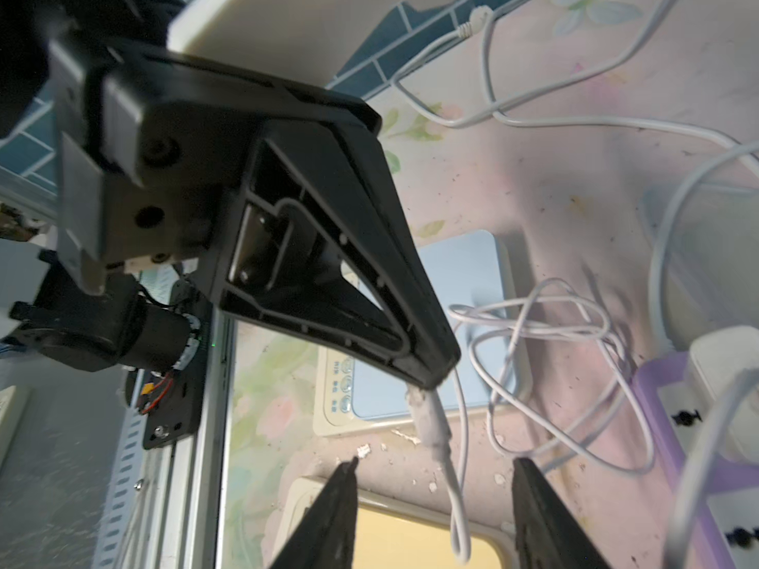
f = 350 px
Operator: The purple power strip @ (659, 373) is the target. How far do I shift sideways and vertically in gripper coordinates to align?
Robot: 14.0 cm to the right, 5.5 cm down
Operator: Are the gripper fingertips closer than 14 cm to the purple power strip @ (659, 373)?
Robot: no
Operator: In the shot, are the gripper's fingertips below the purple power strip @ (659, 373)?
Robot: yes
